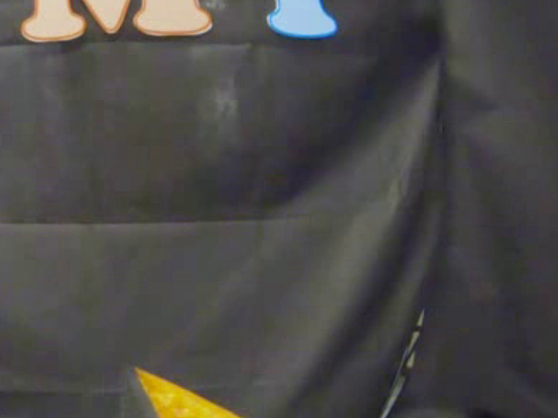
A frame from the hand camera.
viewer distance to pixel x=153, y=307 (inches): 30.7
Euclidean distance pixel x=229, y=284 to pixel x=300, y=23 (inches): 21.7
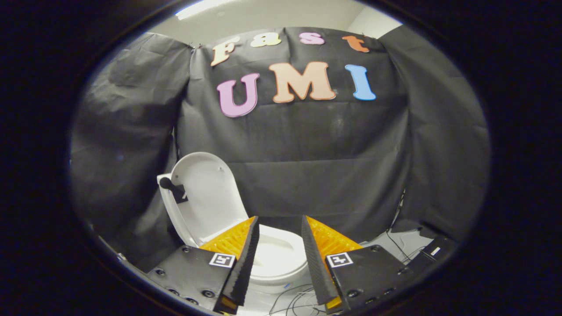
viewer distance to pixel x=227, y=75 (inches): 28.3
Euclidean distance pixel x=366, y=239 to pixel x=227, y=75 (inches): 60.7
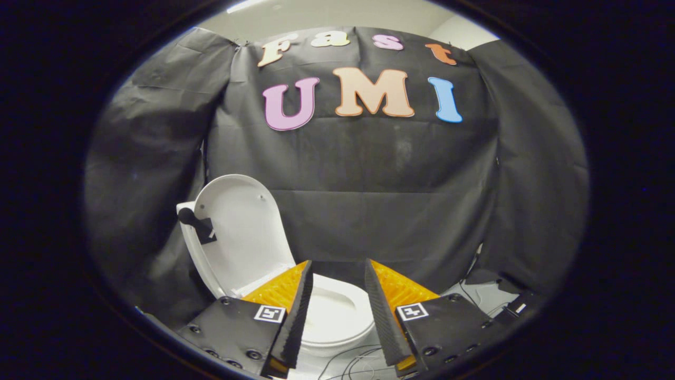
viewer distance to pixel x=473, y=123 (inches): 22.0
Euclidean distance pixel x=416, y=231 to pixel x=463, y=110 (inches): 27.3
